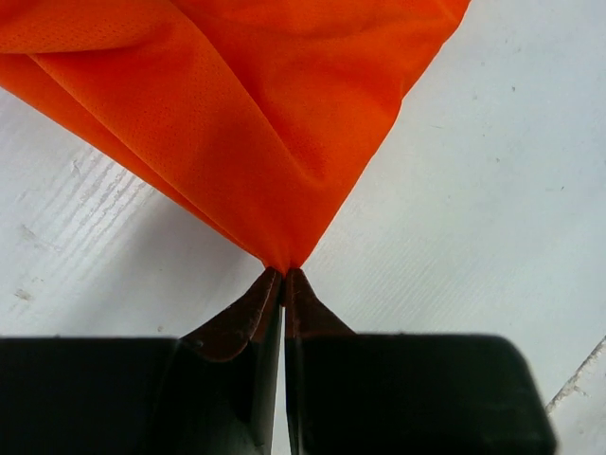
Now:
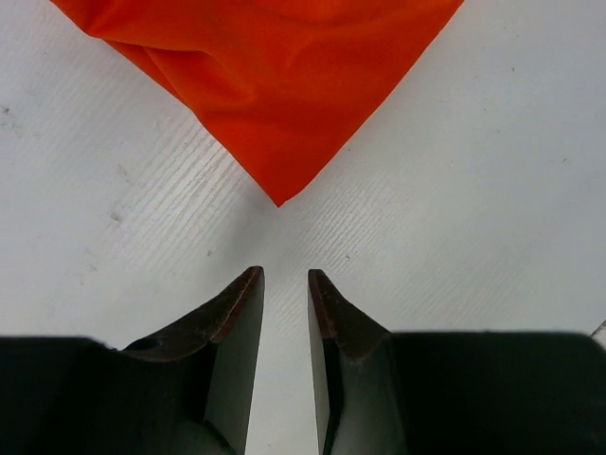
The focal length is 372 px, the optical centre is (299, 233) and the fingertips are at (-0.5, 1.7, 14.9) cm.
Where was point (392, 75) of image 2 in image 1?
[391, 101]
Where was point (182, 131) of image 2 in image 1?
[112, 175]
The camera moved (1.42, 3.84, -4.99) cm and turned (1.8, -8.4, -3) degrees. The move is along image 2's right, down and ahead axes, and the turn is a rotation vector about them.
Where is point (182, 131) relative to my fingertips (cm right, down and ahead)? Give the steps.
Match in image 1: (112, 175)
Lens distortion: small
With the camera's turn undone = (112, 175) rotated by (-1.8, 8.4, 3) degrees = (179, 182)
Disparity in y = 182 - 131 = 51 px
Pixels from centre = 182 - 233 = -51 px
Depth = (focal length * move down - pixels from centre * move ahead) / disparity = (372 * 3.84 - (-51) * (-4.99)) / 51 = (1428.48 - 254.49) / 51 = 1173.99 / 51 = 23.0 cm
Right of the camera = (x - centre x) * depth / focal length = (182 - 299) * 23.0 / 372 = -7.2 cm
Down from the camera = (y - centre y) * depth / focal length = (131 - 233) * 23.0 / 372 = -6.3 cm
Offset = (right, down, depth) - fingertips = (-7.2, -6.3, 23.0) - (-0.5, 1.7, 14.9) = (-6.7, -8.0, 8.1) cm
Between the fingers? no
